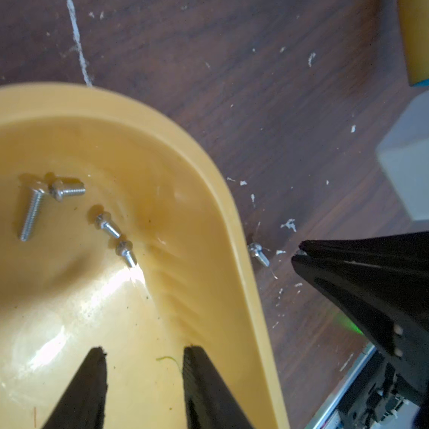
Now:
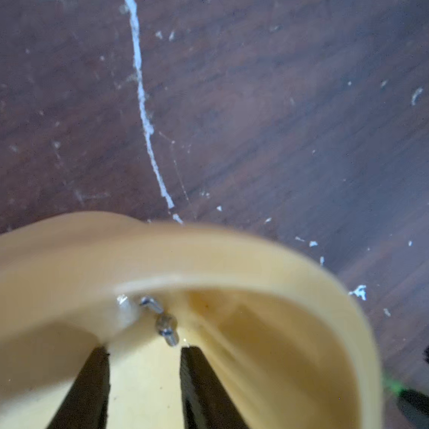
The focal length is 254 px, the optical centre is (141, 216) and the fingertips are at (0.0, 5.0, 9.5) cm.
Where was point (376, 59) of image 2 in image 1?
[273, 30]
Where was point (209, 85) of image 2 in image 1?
[137, 53]
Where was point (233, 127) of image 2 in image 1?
[161, 87]
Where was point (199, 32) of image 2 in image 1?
[123, 12]
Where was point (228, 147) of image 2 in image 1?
[159, 103]
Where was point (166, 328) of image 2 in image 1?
[124, 249]
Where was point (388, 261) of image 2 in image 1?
[310, 198]
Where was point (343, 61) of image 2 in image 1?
[245, 32]
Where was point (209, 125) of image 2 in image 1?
[141, 85]
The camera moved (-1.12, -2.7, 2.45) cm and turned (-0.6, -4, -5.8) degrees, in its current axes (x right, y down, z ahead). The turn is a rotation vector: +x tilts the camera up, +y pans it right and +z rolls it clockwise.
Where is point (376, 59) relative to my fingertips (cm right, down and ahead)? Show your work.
In image 1: (273, 30)
Lens distortion: small
With the camera's turn undone = (273, 30) rotated by (0.6, 4, 5.8) degrees = (317, 34)
Parallax in x = 317 − 376 = -59 px
Pixels from centre = 317 − 141 = 176 px
Depth = (focal length × move right − pixels from centre × move ahead) ÷ parallax = (254 × (-1.12) − 176 × 2.45) ÷ (-59) = (-284.48 − 431.2) ÷ (-59) = -715.68 ÷ (-59) = 12.1 cm
Right of the camera ≈ 11.3 cm
Down from the camera ≈ -7.0 cm
From the fingertips = (right, down, depth) − fingertips = (11.3, -7.0, 12.1) − (0.0, 5.0, 9.5) = (11.3, -12.0, 2.6) cm
Between the fingers? no
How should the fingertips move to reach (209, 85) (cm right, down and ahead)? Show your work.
In image 1: (137, 53)
Lens distortion: small
With the camera's turn undone = (137, 53) rotated by (0.6, 4, 5.8) degrees = (172, 50)
Parallax in x = 172 − 209 = -37 px
Pixels from centre = 172 − 141 = 31 px
Depth = (focal length × move right − pixels from centre × move ahead) ÷ parallax = (254 × (-1.12) − 31 × 2.45) ÷ (-37) = (-284.48 − 75.95) ÷ (-37) = -360.43 ÷ (-37) = 9.7 cm
Right of the camera ≈ 2.6 cm
Down from the camera ≈ -4.7 cm
From the fingertips = (right, down, depth) − fingertips = (2.6, -4.7, 9.7) − (0.0, 5.0, 9.5) = (2.6, -9.7, 0.2) cm
Between the fingers? no
